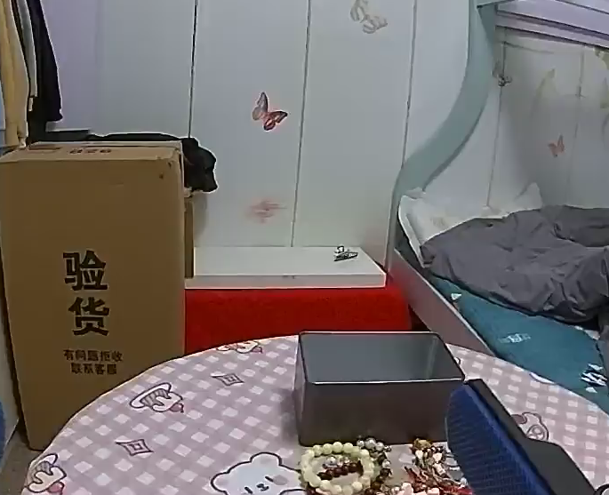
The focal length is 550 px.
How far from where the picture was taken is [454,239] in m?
1.790

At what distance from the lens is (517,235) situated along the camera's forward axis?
176.5 cm

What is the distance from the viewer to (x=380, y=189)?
206.2 cm

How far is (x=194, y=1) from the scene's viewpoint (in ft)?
5.691

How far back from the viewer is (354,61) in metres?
1.902

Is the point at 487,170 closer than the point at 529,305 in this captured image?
No

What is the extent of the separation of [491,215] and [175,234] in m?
1.337

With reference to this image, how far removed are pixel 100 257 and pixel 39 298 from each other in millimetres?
196

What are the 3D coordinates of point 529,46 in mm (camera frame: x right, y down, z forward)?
(929, -791, 1984)

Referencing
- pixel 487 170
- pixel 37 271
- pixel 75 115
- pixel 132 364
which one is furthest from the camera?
pixel 487 170

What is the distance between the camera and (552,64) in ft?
6.634

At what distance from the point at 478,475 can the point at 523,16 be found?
2220 millimetres

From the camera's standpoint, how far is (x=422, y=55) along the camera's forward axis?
6.352 ft

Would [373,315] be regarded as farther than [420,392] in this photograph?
Yes

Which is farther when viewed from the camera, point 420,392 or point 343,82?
point 343,82

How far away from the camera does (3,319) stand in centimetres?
123.6

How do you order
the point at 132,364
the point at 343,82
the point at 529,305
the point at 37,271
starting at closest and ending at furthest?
the point at 37,271 < the point at 132,364 < the point at 529,305 < the point at 343,82

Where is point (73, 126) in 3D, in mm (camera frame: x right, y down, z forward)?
(-767, -408, 1695)

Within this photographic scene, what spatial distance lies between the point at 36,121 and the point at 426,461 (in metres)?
1.523

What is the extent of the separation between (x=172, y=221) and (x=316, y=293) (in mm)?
653

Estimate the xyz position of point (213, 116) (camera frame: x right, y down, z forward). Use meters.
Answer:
(-0.312, -0.459, 1.872)

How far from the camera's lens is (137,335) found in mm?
1312

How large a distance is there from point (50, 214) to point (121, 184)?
0.187m
